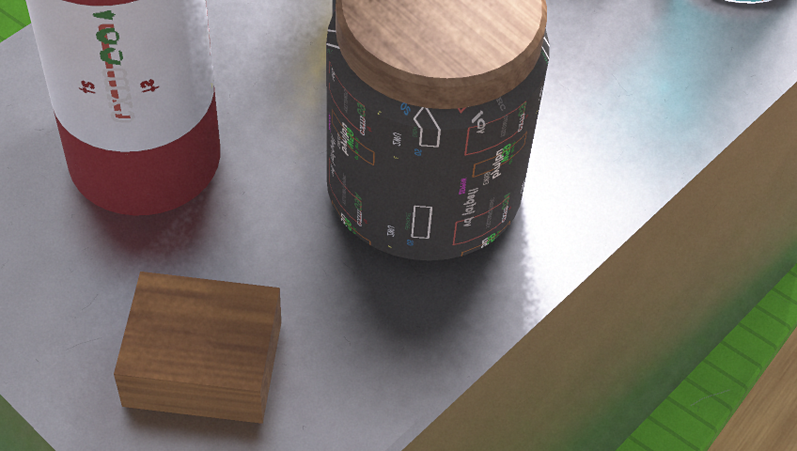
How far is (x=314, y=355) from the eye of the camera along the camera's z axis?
509 millimetres

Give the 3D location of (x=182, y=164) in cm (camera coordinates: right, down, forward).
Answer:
(-8.0, -2.3, 52.6)

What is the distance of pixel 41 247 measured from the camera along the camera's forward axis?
53.1cm

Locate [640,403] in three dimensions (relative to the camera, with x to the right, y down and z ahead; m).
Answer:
(0.133, 0.098, 0.779)

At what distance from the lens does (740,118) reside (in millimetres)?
581

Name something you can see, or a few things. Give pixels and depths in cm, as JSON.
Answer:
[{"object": "jar", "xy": [431, 119], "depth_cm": 46.3}]

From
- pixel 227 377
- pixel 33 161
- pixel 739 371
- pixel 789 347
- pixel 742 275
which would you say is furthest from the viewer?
pixel 789 347

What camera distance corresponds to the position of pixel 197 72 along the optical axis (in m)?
0.499

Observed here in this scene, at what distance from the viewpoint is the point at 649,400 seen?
2.610ft

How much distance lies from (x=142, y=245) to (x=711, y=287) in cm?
32.6

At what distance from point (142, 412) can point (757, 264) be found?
1.368ft

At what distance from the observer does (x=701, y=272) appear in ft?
2.252

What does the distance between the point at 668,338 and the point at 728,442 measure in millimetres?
936

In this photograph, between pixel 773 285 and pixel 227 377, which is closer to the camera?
pixel 227 377

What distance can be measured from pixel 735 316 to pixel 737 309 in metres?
0.010

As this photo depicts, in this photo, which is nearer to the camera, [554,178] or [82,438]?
[82,438]

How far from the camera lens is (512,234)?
54.4cm

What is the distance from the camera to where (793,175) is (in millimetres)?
711
